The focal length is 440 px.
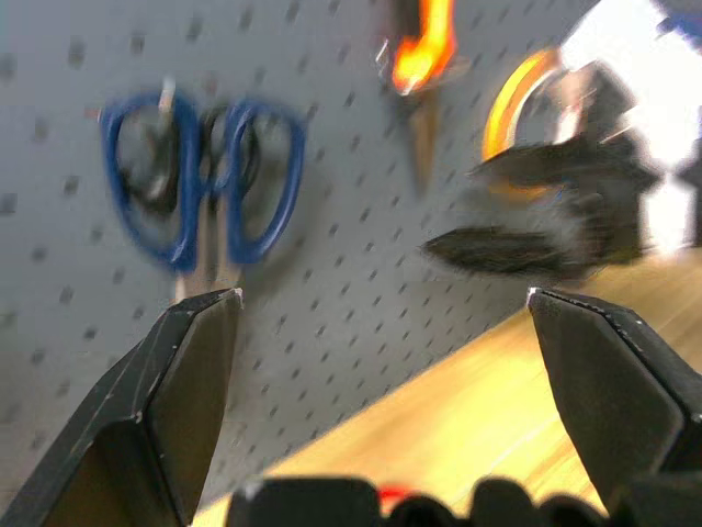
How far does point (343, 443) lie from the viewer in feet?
1.118

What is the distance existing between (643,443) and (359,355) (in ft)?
0.888

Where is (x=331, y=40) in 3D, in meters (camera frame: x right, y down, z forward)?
(-0.009, -0.113, 0.215)

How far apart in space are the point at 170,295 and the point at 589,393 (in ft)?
0.672

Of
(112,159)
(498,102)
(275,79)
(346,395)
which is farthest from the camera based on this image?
(346,395)

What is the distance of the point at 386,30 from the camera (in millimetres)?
227

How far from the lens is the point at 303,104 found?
0.727 feet

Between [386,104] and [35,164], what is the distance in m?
0.173

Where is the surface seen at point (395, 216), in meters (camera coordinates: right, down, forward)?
(0.030, -0.033, 0.289)

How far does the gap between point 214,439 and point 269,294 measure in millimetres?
180

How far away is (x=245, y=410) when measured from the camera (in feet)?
0.974

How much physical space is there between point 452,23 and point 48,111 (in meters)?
0.209

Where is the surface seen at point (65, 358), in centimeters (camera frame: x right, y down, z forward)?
(-14.5, 4.6, 21.8)

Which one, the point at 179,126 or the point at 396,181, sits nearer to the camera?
the point at 179,126

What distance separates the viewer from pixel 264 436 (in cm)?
31.8

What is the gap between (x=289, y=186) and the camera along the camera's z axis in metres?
0.197

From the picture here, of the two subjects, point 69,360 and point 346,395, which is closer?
point 69,360

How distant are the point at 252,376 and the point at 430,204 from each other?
0.548ft

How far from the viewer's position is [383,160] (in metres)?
0.262

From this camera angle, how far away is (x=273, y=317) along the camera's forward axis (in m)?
0.273

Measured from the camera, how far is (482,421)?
340 millimetres

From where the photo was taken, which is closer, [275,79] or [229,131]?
[229,131]

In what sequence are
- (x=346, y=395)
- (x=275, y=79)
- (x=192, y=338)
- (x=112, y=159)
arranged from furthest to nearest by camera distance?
(x=346, y=395) → (x=275, y=79) → (x=112, y=159) → (x=192, y=338)
